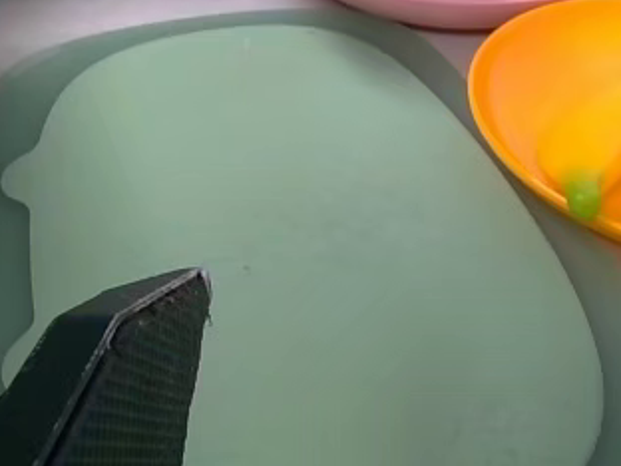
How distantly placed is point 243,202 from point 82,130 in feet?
0.27

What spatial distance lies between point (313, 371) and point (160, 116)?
0.15 m

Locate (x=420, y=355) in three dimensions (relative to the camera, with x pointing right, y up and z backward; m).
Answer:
(0.034, -0.037, -0.237)

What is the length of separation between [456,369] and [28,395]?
17.8 cm

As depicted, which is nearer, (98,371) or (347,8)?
(98,371)

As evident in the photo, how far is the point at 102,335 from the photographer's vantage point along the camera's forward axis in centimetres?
7.5

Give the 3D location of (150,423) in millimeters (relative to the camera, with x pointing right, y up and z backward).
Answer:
(-16, -19, -82)

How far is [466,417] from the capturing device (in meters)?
0.22

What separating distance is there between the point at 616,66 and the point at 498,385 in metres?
0.19

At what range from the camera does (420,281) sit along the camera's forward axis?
26.0 centimetres

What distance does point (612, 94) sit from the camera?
12.07 inches

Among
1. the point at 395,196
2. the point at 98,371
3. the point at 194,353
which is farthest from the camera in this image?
the point at 395,196

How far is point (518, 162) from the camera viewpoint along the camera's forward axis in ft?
0.96

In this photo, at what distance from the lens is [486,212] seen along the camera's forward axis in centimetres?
28.1

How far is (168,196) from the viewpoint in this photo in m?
0.30

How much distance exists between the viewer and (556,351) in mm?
233

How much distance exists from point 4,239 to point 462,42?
22.3cm

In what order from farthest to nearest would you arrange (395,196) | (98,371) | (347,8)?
1. (347,8)
2. (395,196)
3. (98,371)

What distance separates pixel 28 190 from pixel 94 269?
5.4 cm

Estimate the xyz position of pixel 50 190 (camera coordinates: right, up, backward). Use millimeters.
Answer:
(-96, 16, -305)

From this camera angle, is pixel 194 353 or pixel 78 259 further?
pixel 78 259

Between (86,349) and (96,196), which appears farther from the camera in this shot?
(96,196)

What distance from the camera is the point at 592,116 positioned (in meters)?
0.30
